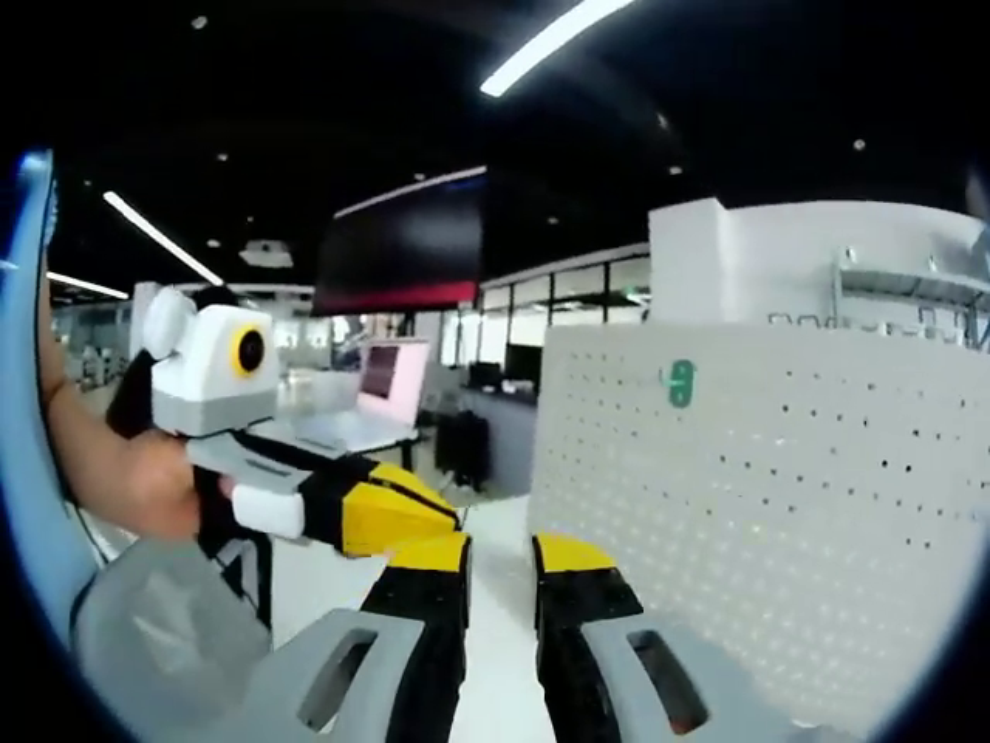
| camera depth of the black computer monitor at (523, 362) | 303.6 centimetres. |
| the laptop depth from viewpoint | 86.3 centimetres. |
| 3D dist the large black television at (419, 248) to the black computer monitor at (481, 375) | 233.1 centimetres. |
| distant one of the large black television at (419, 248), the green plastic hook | The large black television. |
